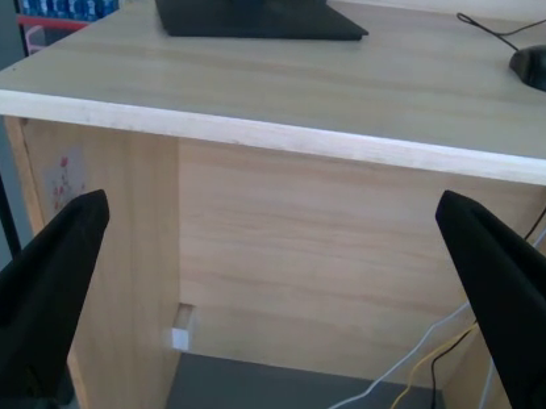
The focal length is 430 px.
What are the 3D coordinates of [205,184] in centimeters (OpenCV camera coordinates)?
(-12.9, -3.5, 78.8)

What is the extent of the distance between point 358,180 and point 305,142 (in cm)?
51.5

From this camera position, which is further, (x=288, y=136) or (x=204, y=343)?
(x=204, y=343)

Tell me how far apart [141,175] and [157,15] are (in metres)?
0.204

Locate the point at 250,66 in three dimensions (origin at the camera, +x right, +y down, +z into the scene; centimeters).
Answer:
(-2.1, -11.8, 36.9)

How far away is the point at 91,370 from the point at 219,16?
1.404ft

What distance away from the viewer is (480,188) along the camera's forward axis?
2.567ft

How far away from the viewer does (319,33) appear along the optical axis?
452 millimetres

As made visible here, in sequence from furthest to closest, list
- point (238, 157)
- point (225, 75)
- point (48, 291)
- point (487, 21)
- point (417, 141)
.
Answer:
point (238, 157)
point (487, 21)
point (225, 75)
point (417, 141)
point (48, 291)

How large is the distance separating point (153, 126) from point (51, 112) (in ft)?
0.240

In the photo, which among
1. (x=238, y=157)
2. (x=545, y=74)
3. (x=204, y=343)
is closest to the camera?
(x=545, y=74)

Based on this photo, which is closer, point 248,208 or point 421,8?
point 421,8

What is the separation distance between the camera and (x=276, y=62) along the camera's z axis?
386 millimetres

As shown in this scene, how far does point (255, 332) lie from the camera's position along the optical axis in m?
1.028

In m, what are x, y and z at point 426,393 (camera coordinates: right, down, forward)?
(0.379, 0.473, 1.070)

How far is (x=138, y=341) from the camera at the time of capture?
26.38 inches

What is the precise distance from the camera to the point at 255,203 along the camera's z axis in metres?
0.809

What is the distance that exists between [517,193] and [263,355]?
0.681 meters

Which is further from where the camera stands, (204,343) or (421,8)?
(204,343)

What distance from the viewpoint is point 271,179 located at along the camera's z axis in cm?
78.0

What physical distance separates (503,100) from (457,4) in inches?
12.65

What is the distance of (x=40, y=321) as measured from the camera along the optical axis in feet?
0.263

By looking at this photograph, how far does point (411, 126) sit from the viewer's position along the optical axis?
11.77 inches
